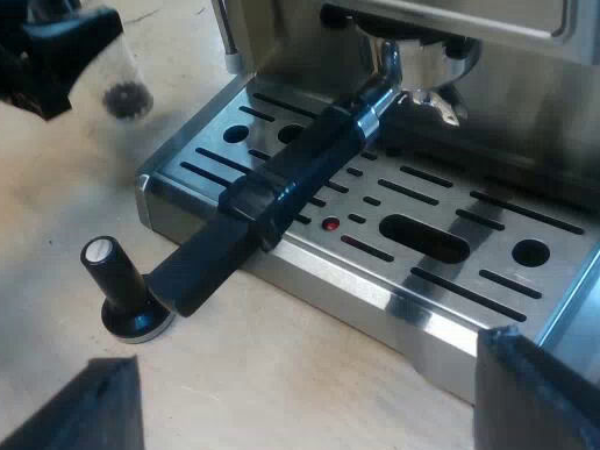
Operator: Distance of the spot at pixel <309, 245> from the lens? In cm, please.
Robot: 42.7 cm
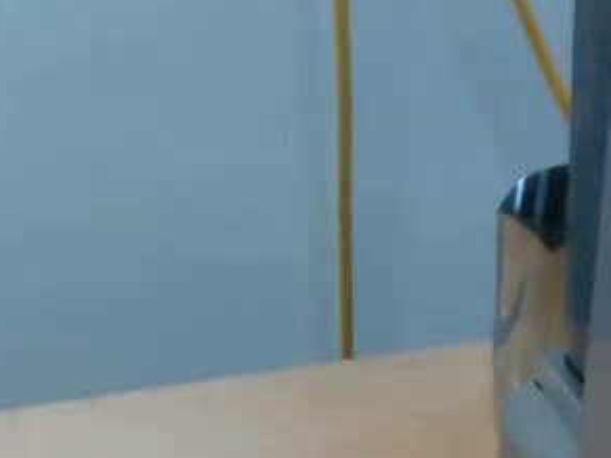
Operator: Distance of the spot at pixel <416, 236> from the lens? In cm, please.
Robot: 106.3 cm
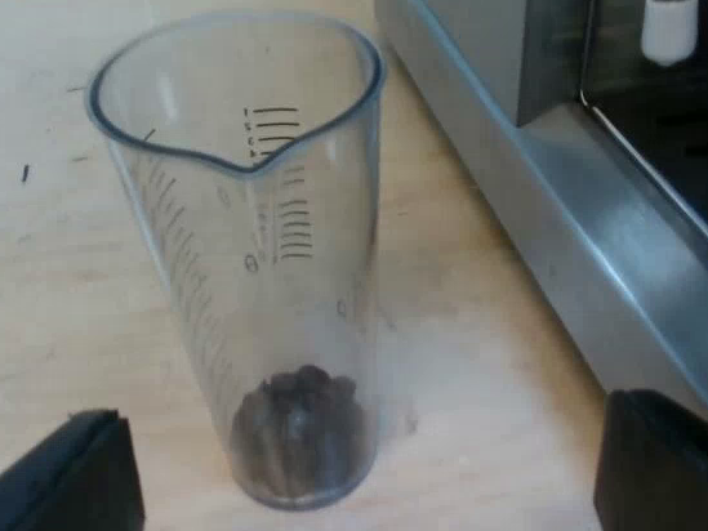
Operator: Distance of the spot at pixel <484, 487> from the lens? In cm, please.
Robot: 20.3 cm
